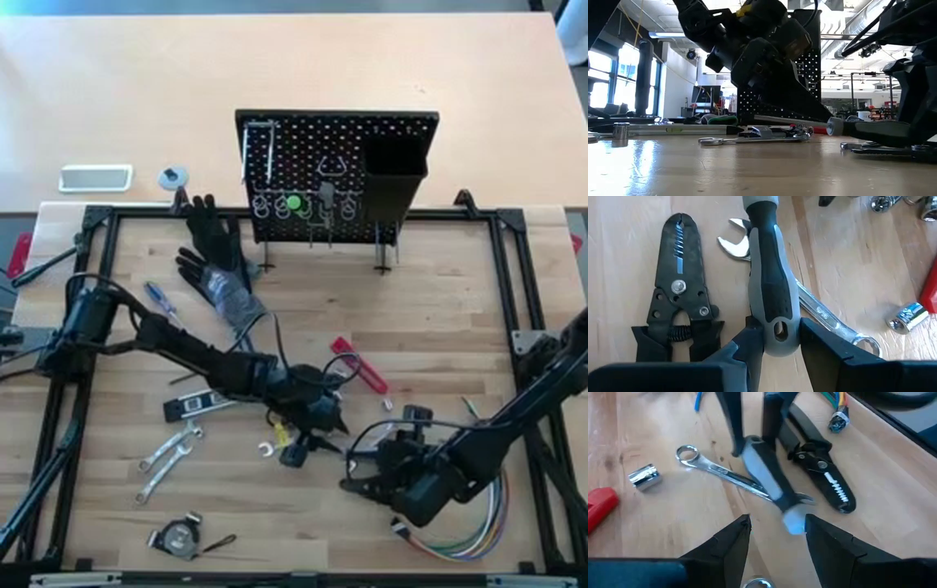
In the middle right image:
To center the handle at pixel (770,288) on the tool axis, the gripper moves 0.8 centimetres to the left and 2.5 centimetres up.
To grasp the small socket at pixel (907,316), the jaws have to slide right.
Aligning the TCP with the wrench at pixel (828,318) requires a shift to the right.
